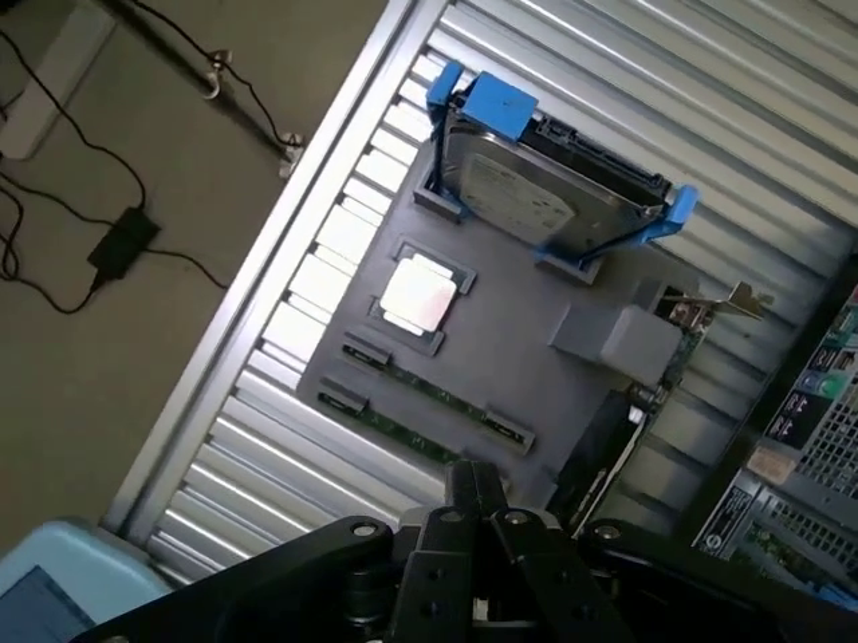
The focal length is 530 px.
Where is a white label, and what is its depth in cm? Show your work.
Location: (502, 197)
Endpoints: (463, 175), (558, 229)
Apparent size = √((558 − 463)² + (229 − 175)²) = 109 px
True size ≈ 6.0 cm
Depth = focal length × true size / apparent size = 530 × 6.0 / 109 = 29.2 cm
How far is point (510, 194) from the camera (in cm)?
27.6
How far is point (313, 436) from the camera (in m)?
0.386
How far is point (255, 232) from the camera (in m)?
1.222
